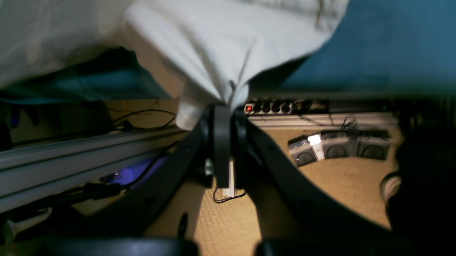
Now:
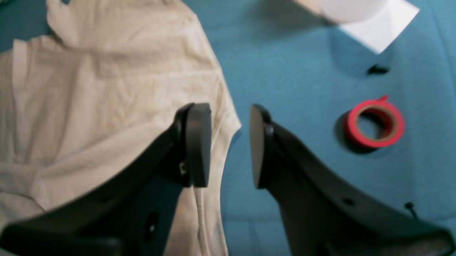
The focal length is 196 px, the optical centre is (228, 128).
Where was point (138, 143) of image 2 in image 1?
out of view
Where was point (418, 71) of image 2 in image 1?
out of view
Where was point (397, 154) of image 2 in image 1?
out of view
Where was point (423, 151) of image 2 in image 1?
out of view
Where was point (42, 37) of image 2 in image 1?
out of view
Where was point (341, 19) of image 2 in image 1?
out of view
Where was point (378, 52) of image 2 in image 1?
out of view
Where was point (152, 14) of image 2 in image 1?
out of view
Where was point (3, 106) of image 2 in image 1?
out of view
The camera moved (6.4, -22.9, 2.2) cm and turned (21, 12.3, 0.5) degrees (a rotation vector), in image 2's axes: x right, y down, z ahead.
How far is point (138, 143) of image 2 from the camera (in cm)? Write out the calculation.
In image 1: out of view, so can't triangulate
Depth by eye ~ 21.5 cm
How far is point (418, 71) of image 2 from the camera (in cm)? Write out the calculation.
In image 1: out of view, so can't triangulate
Depth by eye ~ 20.6 cm
